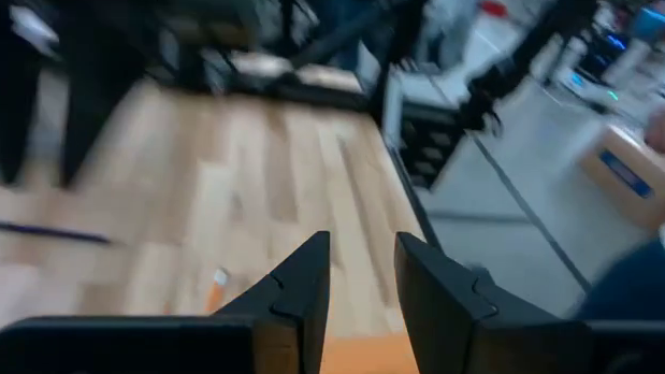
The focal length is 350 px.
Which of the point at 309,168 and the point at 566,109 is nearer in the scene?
the point at 309,168

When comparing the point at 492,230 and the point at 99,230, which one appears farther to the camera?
the point at 492,230

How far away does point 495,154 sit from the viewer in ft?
8.76

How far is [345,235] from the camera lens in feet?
1.53

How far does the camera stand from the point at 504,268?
5.796ft

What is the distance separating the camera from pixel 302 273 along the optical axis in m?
0.08

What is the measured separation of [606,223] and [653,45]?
8.746 feet

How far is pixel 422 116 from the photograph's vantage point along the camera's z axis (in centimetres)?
75.3

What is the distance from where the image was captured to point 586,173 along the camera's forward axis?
110.28 inches

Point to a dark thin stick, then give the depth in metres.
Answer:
(44,233), 0.358 metres

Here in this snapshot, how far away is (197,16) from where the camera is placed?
0.16m

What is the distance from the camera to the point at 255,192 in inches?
18.94

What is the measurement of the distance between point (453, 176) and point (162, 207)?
2111 mm

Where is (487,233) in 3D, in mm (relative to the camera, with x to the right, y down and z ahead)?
(869, 263, 1936)

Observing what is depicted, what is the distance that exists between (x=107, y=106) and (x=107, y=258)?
25.6cm

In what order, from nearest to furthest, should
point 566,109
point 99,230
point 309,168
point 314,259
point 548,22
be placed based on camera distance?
point 314,259 < point 99,230 < point 309,168 < point 548,22 < point 566,109

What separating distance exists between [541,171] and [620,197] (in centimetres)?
54.0

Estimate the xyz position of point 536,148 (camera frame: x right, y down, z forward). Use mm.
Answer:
(1750, -327, 2944)
